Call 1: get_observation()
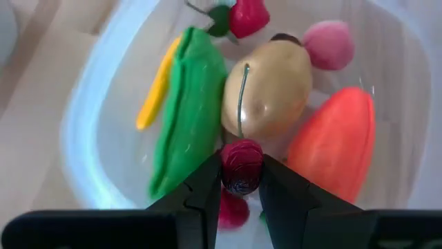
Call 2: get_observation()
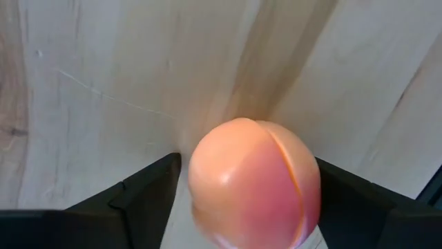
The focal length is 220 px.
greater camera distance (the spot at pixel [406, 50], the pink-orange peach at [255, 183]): spot at pixel [406, 50]
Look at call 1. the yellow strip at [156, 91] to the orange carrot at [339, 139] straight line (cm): 10.5
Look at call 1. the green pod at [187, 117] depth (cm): 11.8
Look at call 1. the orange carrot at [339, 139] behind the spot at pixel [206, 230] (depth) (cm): 4.4
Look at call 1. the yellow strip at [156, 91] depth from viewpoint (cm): 13.6
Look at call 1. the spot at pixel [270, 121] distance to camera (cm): 11.4
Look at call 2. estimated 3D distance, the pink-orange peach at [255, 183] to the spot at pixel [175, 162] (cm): 4.3
